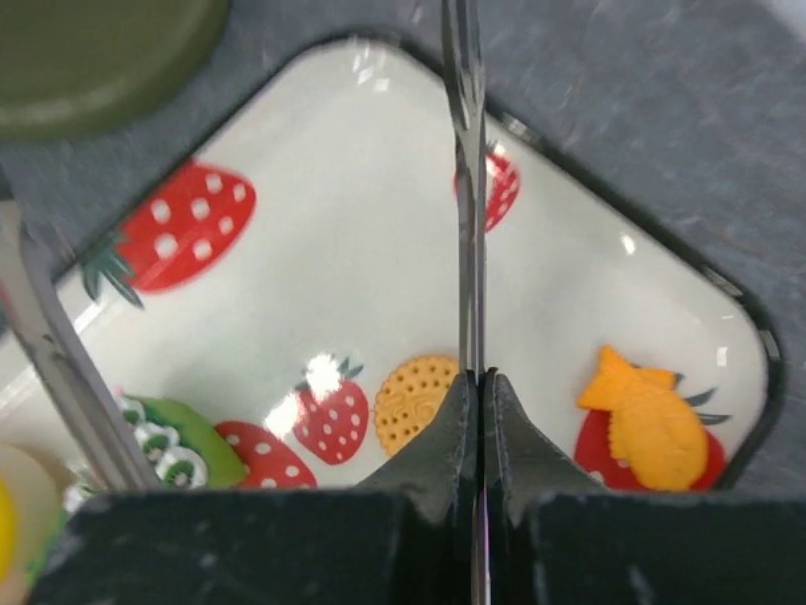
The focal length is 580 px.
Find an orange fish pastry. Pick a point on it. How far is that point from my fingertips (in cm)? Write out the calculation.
Where the fingertips would meet: at (483, 385), depth ≈ 15.0 cm
Orange fish pastry: at (659, 438), depth ≈ 22.3 cm
Forward = object depth − fingertip depth = 22.3 − 15.0 = 7.3 cm
Right of the fingertips ≈ 6.8 cm
Down from the fingertips ≈ 2.9 cm
Straight-line distance = √(forward² + right² + down²) = √(7.3² + 6.8² + 2.9²) = 10.4 cm
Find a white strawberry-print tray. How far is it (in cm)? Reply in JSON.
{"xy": [262, 291], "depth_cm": 25.0}
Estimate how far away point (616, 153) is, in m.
0.28
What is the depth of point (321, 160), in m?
0.27
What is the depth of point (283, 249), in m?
0.26
